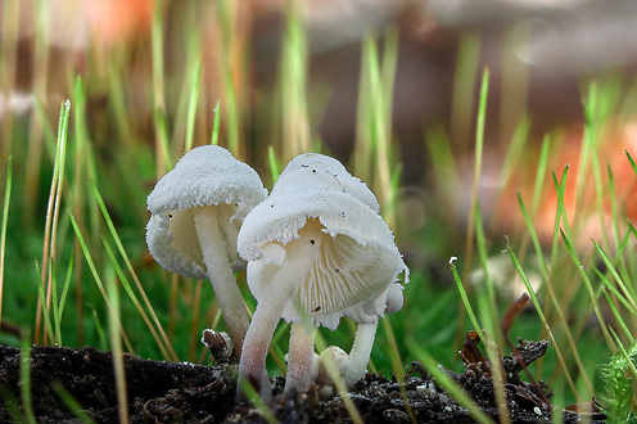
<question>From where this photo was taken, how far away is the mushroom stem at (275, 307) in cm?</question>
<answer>7.6 cm</answer>
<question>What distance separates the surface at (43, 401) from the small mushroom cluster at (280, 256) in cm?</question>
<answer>2.5 cm</answer>
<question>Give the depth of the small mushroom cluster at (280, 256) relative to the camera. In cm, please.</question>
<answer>8.1 cm</answer>
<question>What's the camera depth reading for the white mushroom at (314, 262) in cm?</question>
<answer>8.2 cm</answer>
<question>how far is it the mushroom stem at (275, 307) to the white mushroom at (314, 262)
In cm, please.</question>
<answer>0.8 cm</answer>
